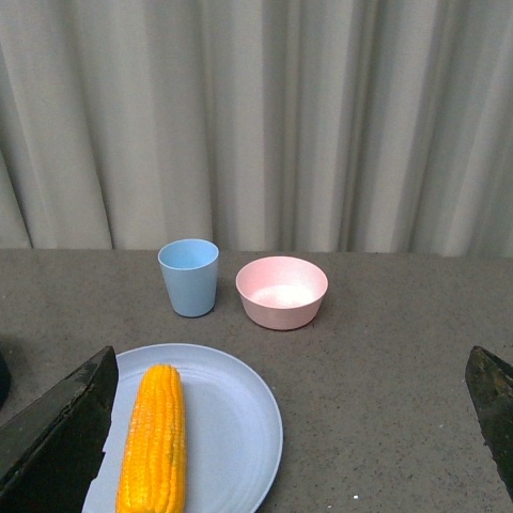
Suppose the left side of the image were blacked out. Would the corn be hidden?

Yes

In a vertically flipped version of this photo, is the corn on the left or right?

Left

